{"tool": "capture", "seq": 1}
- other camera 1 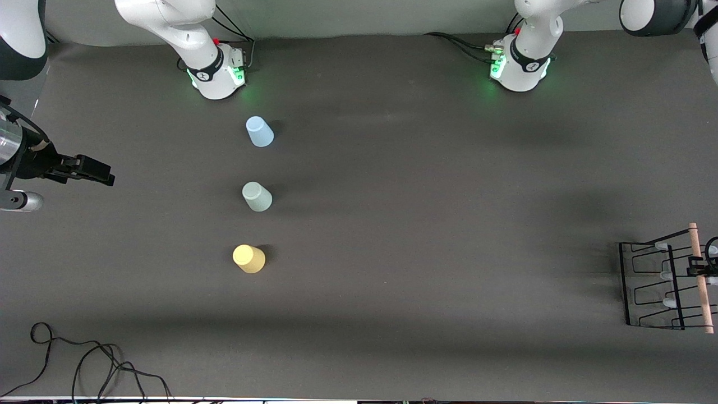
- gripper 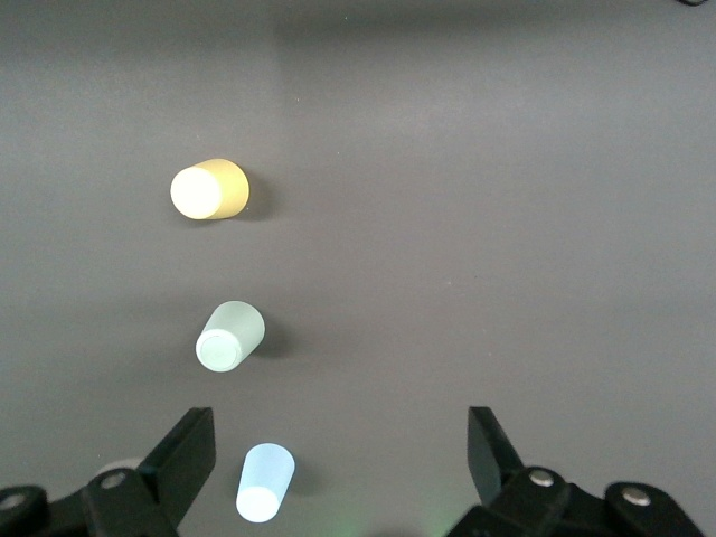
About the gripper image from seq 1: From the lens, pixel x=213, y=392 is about 62.7 centimetres away.
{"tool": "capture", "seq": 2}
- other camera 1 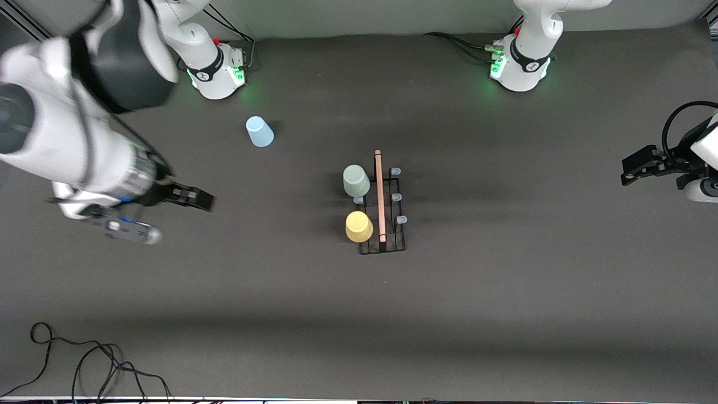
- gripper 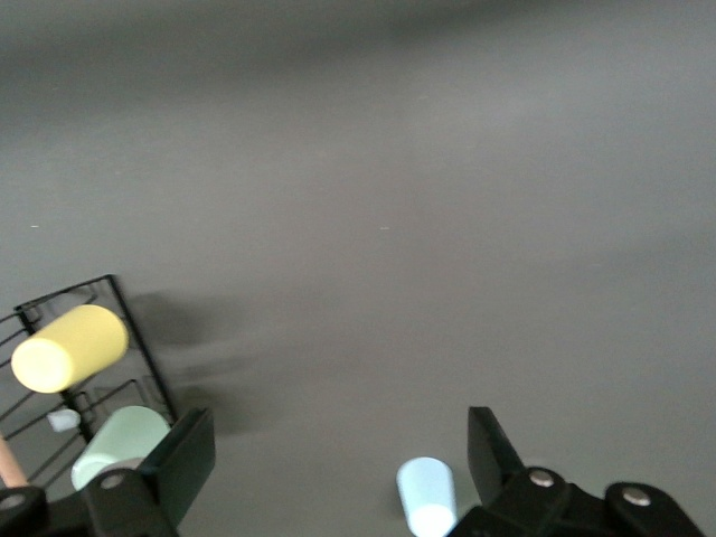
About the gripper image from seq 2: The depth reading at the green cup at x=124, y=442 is 46.2 centimetres.
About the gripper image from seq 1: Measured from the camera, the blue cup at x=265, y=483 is 57.6 centimetres away.
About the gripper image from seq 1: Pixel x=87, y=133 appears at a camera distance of 53.7 centimetres.
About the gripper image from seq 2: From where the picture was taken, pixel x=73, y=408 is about 58.8 centimetres away.
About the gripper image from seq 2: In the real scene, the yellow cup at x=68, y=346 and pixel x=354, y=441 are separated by 37.9 centimetres, point to point.
